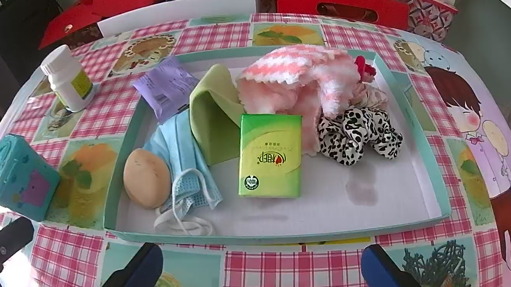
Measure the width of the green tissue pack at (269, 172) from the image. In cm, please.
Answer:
4.5 centimeters.
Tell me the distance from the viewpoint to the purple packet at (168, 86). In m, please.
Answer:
0.221 meters.
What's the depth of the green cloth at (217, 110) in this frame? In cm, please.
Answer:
18.9 centimeters.
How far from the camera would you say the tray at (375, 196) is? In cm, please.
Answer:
19.4 centimeters.
